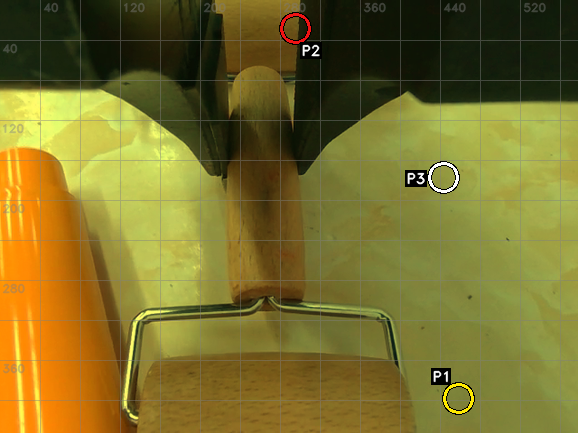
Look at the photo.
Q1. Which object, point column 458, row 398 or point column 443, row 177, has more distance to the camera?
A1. Point column 443, row 177

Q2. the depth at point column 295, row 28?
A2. About 6.6 in

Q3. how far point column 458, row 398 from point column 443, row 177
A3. About 3.2 in

